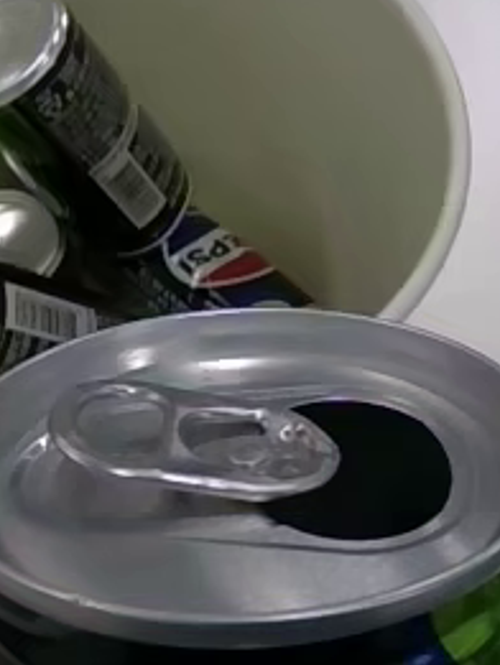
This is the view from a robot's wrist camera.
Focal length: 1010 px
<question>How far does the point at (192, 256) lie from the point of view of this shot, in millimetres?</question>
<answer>approx. 370 mm</answer>
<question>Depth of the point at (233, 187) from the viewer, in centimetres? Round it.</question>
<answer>approx. 42 cm</answer>
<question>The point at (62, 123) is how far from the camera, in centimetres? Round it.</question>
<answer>approx. 34 cm</answer>
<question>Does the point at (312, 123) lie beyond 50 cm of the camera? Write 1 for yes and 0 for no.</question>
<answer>0</answer>
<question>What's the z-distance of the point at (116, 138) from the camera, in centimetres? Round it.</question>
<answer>approx. 35 cm</answer>
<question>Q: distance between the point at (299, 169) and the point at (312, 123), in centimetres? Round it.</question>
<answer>approx. 2 cm</answer>
